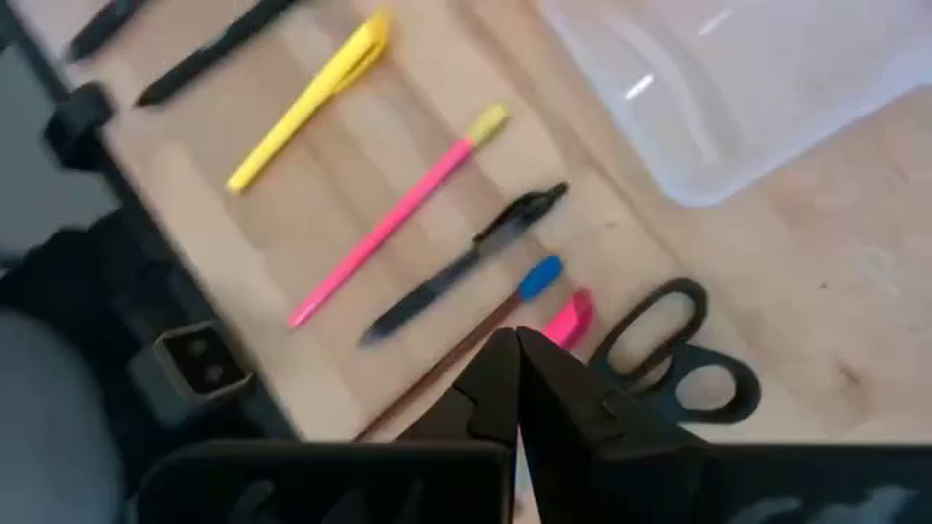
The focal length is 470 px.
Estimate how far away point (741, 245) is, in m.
0.218
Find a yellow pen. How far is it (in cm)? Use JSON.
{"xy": [364, 48], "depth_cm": 25.4}
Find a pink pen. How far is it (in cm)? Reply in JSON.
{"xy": [492, 117], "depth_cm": 24.2}
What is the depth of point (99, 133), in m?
0.321
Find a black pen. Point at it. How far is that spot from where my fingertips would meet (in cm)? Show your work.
Where the fingertips would meet: at (513, 344), depth ≈ 10.9 cm
Black pen: at (529, 208), depth ≈ 23.8 cm
Forward = object depth − fingertip depth = 23.8 − 10.9 = 12.9 cm
Right of the fingertips ≈ 2.0 cm
Down from the fingertips ≈ -4.7 cm
Total distance = √(forward² + right² + down²) = √(12.9² + 2.0² + (-4.7)²) = 13.9 cm
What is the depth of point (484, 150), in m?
0.249
